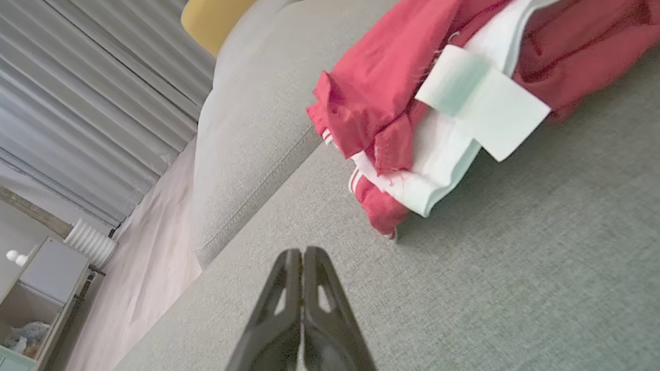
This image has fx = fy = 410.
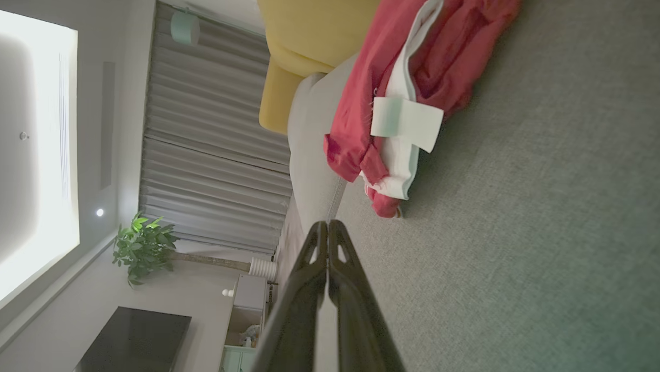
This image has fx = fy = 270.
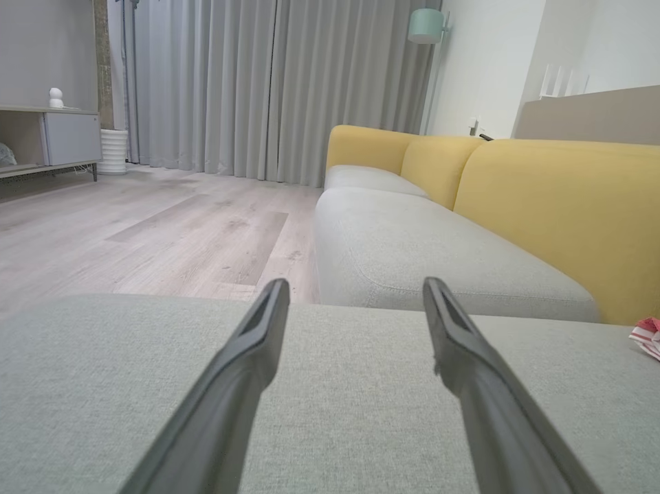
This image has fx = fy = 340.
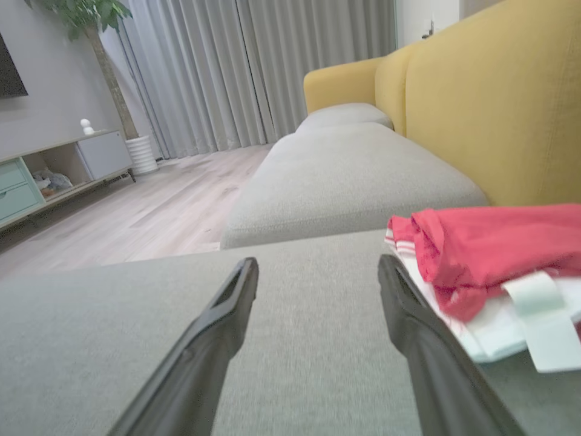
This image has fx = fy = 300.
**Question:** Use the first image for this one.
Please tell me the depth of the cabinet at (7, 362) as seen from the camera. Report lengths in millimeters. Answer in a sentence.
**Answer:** Seen from the camera, the cabinet at (7, 362) lies at a depth of 1888 millimetres.

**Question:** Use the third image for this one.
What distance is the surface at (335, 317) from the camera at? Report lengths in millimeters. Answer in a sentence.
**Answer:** The surface at (335, 317) appears at a camera distance of 405 millimetres.

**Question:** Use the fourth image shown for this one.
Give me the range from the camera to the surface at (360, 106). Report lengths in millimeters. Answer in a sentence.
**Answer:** The distance between the lens and the surface at (360, 106) is 2195 millimetres.

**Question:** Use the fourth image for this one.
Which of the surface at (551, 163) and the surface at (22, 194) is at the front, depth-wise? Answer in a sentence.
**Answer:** The nearer to the camera, of the surface at (551, 163) and the surface at (22, 194), is the surface at (551, 163).

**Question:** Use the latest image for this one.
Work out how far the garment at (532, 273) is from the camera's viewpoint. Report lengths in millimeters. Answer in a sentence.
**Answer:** The estimated depth of the garment at (532, 273) from the camera is 172 millimetres.

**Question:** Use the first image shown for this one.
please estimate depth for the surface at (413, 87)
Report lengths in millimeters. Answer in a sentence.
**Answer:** From the lens, the surface at (413, 87) is about 199 millimetres away.

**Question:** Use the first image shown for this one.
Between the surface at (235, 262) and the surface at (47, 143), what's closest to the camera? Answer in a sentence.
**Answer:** Of the surface at (235, 262) and the surface at (47, 143), the shallower in depth is the surface at (235, 262).

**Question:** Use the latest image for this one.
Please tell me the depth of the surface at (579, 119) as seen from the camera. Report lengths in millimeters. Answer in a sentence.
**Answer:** In camera coordinates, the surface at (579, 119) has a depth of 401 millimetres.

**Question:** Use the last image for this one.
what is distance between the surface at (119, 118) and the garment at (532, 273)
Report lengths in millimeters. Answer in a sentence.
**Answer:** The direct distance between the surface at (119, 118) and the garment at (532, 273) works out to 3895 millimetres.

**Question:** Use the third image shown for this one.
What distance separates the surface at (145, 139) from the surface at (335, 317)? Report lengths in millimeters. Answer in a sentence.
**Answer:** Measured point to point, the surface at (145, 139) and the surface at (335, 317) are 3862 millimetres apart.

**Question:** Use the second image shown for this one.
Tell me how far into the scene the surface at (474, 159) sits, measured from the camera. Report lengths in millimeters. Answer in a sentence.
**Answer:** The distance from the camera to the surface at (474, 159) is 167 millimetres.

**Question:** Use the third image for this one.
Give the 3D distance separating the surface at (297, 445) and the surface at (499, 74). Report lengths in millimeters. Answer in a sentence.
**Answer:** The distance separating the surface at (297, 445) and the surface at (499, 74) is roughly 2340 millimetres.

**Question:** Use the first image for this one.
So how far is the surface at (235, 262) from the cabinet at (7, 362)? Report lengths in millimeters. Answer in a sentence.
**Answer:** The 3D distance between the surface at (235, 262) and the cabinet at (7, 362) comes to 2358 millimetres.

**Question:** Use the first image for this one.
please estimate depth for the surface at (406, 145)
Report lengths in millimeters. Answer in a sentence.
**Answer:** The camera sees the surface at (406, 145) at a depth of 195 millimetres.

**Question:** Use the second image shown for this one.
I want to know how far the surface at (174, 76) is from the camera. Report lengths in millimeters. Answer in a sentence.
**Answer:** The distance between the lens and the surface at (174, 76) is 3297 millimetres.

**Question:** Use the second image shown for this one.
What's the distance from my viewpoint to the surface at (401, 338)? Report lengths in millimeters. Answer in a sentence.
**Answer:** The surface at (401, 338) appears at a camera distance of 180 millimetres.

